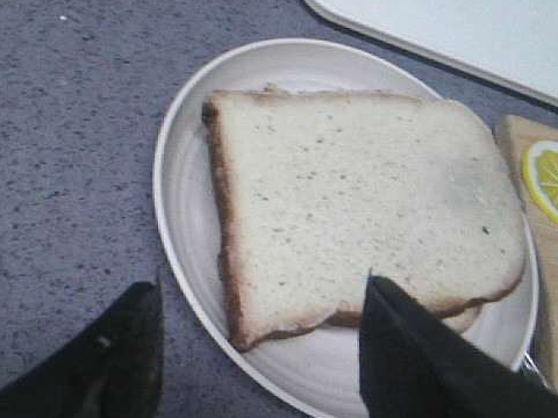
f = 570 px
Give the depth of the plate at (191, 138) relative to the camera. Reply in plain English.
Judging by eye, the plate at (191, 138) is 27.3 cm from the camera.
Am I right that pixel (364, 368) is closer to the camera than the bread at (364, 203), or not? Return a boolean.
True
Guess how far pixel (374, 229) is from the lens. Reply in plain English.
The camera sees pixel (374, 229) at a depth of 24.6 cm.
